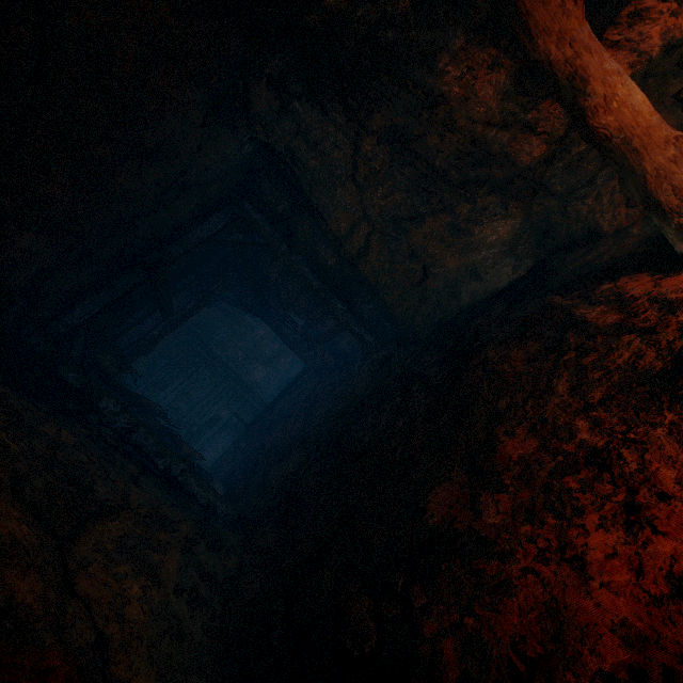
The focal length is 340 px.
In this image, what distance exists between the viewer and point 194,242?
6.59 metres

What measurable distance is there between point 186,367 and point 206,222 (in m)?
8.12

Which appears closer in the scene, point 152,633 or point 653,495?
point 653,495

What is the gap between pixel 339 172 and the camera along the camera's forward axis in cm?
521

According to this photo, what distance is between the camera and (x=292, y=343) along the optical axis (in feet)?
36.2

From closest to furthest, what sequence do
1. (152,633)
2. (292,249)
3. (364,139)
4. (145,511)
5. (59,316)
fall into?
(152,633)
(145,511)
(364,139)
(59,316)
(292,249)

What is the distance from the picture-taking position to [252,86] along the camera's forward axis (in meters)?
4.69

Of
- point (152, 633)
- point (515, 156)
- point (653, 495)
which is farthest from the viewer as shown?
point (515, 156)

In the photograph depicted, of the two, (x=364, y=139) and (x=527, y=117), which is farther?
(x=364, y=139)

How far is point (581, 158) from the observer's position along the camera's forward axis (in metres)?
3.41

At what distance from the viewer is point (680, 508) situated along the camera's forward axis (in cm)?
152

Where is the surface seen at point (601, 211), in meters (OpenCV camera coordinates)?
(2.80, -1.40, 3.68)

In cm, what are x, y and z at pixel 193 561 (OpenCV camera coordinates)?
(-156, 232, 360)

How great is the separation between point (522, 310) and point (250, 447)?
891 centimetres

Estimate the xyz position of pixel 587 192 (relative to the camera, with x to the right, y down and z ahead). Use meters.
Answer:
(2.61, -1.58, 3.62)

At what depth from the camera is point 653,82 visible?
9.45 feet

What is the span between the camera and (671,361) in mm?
2084

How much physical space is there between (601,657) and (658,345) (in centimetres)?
189

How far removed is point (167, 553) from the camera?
3.51m

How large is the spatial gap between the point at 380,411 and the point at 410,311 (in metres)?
2.01

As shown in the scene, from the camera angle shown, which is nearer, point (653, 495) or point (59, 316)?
point (653, 495)

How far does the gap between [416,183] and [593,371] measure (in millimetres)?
3405

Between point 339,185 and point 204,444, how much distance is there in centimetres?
1150
